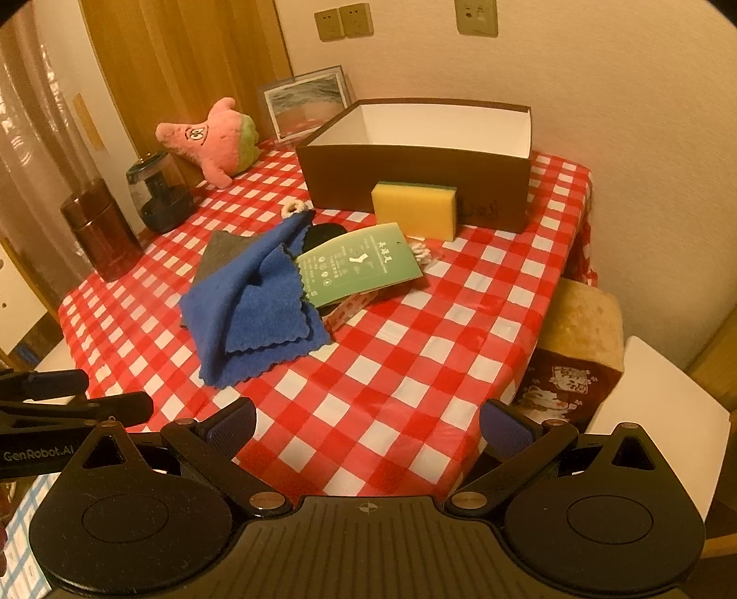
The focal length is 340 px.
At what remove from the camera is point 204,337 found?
0.37m

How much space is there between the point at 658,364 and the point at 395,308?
0.67 metres

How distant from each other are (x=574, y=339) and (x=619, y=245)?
0.941 feet

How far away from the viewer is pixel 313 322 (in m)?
0.37

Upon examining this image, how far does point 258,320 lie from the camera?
374 millimetres

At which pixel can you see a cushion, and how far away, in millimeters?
(575,331), 548 millimeters

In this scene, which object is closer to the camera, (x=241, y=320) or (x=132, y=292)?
(x=241, y=320)

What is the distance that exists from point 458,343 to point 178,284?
438 millimetres

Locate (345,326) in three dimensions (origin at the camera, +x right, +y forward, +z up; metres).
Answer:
(-0.025, 0.389, -0.009)

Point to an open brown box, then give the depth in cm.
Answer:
(414, 166), 42.4 cm

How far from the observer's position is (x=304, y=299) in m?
0.38

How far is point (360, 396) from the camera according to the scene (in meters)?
0.33

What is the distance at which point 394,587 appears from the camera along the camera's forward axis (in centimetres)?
3.7

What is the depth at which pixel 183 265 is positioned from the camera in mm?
533

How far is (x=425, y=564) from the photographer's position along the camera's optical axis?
42mm

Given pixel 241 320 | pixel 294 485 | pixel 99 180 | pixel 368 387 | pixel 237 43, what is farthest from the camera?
pixel 237 43

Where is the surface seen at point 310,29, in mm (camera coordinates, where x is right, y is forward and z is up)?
(-149, 656, 758)

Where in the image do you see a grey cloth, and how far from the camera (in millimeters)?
[221,253], 473 millimeters

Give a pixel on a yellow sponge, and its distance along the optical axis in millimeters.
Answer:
[414, 209], 434 millimeters

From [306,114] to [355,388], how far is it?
0.72 metres

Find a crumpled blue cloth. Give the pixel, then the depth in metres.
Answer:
(258, 308), 0.378 metres

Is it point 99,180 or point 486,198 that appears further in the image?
point 99,180

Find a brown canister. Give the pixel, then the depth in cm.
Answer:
[101,230], 48.7 cm
